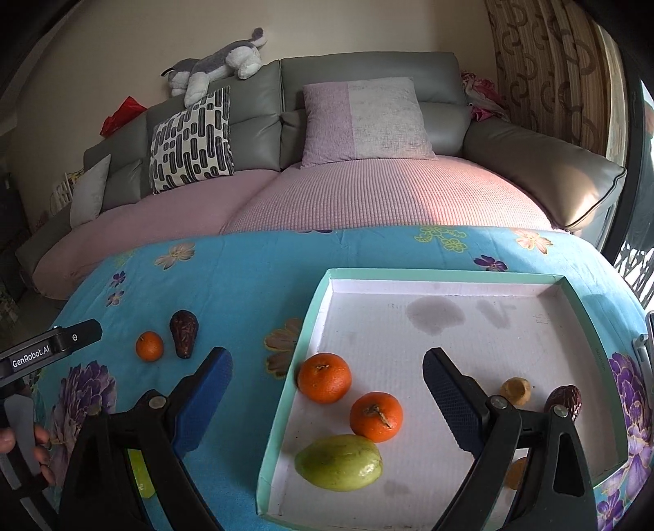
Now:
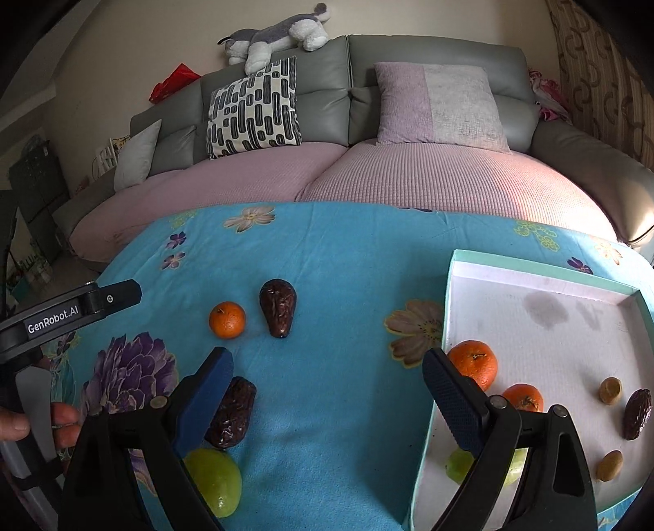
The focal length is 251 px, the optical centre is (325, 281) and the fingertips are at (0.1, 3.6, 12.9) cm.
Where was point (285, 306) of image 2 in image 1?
[185, 333]
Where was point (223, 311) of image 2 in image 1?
[143, 339]
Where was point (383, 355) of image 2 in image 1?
[259, 368]
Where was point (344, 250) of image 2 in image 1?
[243, 278]
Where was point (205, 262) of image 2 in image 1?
[138, 298]
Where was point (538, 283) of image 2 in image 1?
[427, 288]
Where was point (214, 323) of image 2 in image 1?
[139, 349]
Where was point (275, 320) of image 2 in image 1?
[179, 344]
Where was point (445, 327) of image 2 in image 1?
[304, 343]
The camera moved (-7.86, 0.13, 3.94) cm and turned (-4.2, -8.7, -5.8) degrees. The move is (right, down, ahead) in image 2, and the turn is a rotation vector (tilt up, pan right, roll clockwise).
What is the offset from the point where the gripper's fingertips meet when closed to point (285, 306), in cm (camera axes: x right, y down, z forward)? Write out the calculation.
In image 1: (185, 333)
Lens distortion: too large to triangulate
Depth by eye ≈ 21.3 cm
Right of the camera = (x − centre x) × depth / focal length = (285 − 325) × 21.3 / 251 = -3.4 cm
Down from the camera = (y − centre y) × depth / focal length = (306 − 281) × 21.3 / 251 = 2.1 cm
Offset = (right, down, depth) − fingertips = (-3.4, 2.1, 21.3) − (0.1, 3.6, 12.9) = (-3.5, -1.5, 8.4) cm
Would closing now pinch that exact spot? no
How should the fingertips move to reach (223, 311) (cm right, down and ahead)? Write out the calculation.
In image 1: (143, 339)
Lens distortion: too large to triangulate
Depth by eye ≈ 21.2 cm
Right of the camera ≈ -9.2 cm
Down from the camera ≈ 2.7 cm
Offset = (right, down, depth) − fingertips = (-9.2, 2.7, 21.2) − (0.1, 3.6, 12.9) = (-9.3, -0.9, 8.3) cm
Would closing now pinch that exact spot? no
